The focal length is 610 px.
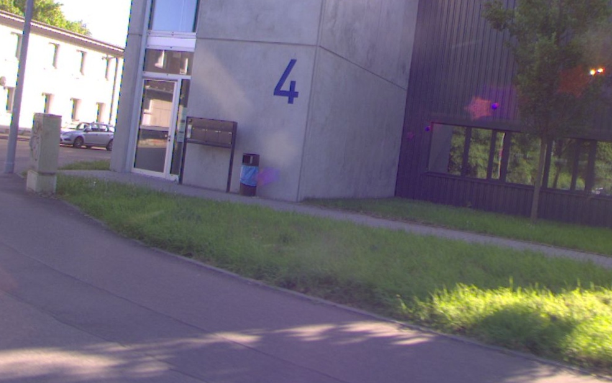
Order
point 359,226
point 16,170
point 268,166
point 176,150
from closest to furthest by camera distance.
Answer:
point 359,226 → point 268,166 → point 16,170 → point 176,150

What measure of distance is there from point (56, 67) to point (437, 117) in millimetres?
28767

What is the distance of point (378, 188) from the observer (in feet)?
60.5

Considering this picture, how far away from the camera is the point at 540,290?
22.7 feet

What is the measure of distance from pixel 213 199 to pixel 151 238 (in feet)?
18.4

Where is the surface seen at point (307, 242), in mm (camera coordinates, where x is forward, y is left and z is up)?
(8634, -24, -676)

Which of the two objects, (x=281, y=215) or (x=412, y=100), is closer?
(x=281, y=215)

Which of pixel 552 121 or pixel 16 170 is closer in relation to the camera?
pixel 552 121

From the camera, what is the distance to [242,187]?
545 inches

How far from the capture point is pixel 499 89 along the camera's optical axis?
61.0ft

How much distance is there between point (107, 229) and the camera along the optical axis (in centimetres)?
873

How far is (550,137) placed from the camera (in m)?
14.5

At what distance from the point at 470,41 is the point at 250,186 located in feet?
30.8

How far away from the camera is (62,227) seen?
8558 millimetres

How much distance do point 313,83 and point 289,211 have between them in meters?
2.99

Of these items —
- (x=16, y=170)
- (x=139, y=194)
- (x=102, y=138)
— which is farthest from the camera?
(x=102, y=138)

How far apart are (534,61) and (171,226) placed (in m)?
9.74

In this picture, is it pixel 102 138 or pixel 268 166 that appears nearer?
pixel 268 166

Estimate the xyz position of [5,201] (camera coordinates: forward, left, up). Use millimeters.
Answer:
(10349, 4857, -135)

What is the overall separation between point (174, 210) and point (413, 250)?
4.09 m

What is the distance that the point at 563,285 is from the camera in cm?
720

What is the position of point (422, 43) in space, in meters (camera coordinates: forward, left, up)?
(19.67, -3.84, 4.67)

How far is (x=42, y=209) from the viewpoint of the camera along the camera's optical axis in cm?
1002
